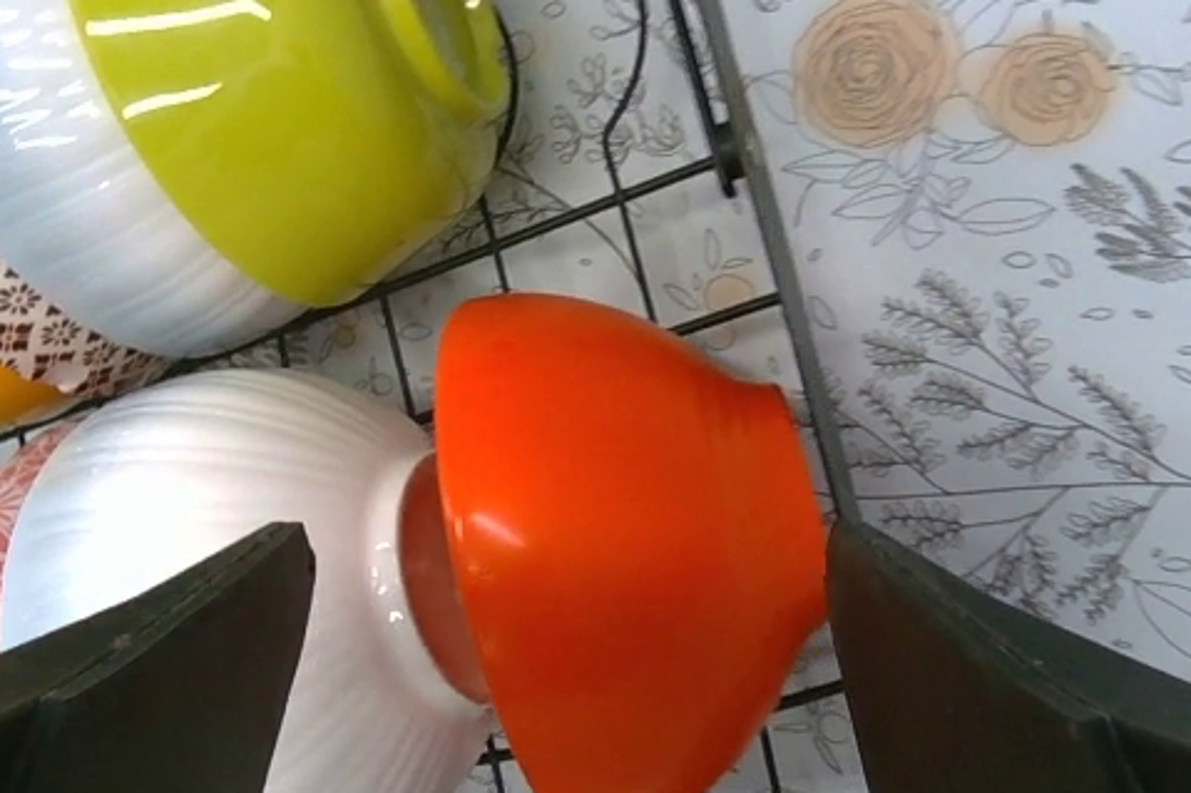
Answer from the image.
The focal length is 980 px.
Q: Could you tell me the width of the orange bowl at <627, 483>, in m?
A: 0.062 meters wide.
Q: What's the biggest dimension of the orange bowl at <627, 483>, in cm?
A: 9.1 centimeters end to end.
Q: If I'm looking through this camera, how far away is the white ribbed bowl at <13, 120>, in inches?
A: That's 7.1 inches.
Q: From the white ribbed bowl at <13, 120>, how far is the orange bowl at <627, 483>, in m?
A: Approximately 0.133 meters.
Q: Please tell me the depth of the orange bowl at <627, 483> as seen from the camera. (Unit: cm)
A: Approximately 15.4 centimeters.
